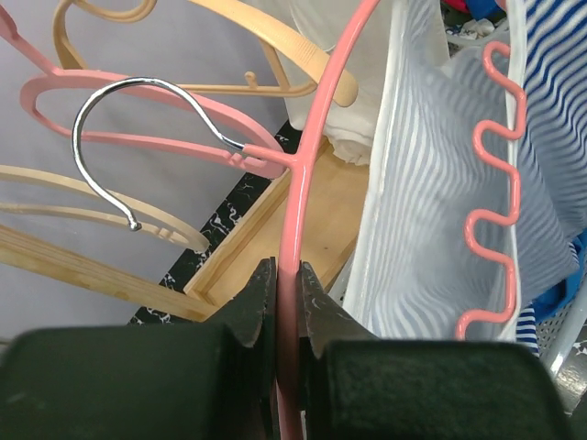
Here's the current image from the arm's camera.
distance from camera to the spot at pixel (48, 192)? 56.9 cm.
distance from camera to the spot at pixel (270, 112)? 81.3 cm.
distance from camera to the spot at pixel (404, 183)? 18.1 cm.
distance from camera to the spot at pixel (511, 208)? 17.5 cm.
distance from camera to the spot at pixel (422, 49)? 19.2 cm.
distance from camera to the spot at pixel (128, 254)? 72.7 cm.
